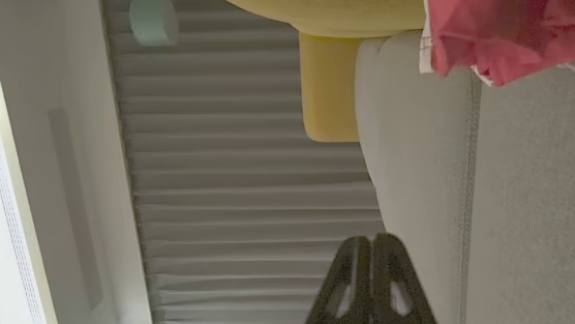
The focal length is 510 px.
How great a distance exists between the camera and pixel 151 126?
410.7cm

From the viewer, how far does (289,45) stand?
3.830 m

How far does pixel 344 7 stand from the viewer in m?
0.559

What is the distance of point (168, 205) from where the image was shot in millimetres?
4228

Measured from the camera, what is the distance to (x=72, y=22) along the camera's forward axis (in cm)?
392.9

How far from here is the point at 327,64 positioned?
114.62 inches

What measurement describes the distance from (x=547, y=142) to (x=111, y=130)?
4.088m

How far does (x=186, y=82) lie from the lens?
3995 millimetres

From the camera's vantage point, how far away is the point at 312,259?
4200 millimetres

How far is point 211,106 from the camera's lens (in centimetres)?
401.1

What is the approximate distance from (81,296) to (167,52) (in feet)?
6.307

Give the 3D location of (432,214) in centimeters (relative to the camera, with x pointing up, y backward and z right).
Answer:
(-7.4, -69.5, 20.4)

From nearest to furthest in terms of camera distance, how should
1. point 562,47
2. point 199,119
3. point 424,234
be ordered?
1. point 562,47
2. point 424,234
3. point 199,119

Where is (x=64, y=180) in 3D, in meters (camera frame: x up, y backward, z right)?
(-0.145, -3.877, -1.558)

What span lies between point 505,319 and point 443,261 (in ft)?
1.203

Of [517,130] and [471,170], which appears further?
[471,170]

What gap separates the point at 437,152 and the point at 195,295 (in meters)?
4.010

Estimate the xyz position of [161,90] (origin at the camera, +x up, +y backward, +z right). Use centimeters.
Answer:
(51.8, -403.5, -91.3)

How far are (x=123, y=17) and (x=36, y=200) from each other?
1.406m

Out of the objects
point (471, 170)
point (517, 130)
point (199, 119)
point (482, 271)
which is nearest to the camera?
point (517, 130)

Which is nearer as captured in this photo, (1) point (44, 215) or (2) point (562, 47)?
(2) point (562, 47)

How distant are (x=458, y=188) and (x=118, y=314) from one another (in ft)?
14.287

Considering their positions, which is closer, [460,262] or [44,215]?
[460,262]
